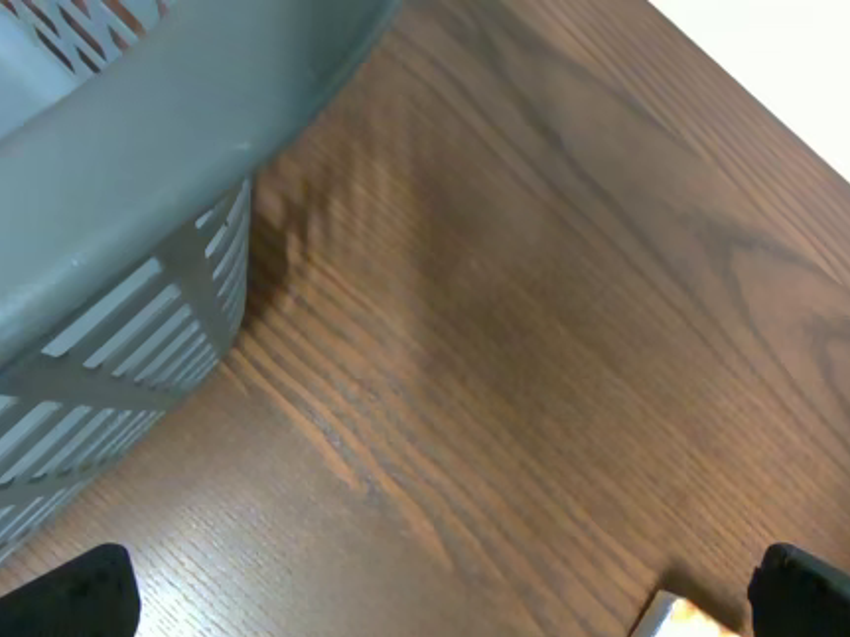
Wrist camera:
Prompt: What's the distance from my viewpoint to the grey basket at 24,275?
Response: 0.078 meters

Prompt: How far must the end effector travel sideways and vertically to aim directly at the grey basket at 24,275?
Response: 0.050 meters left; 0.047 meters up

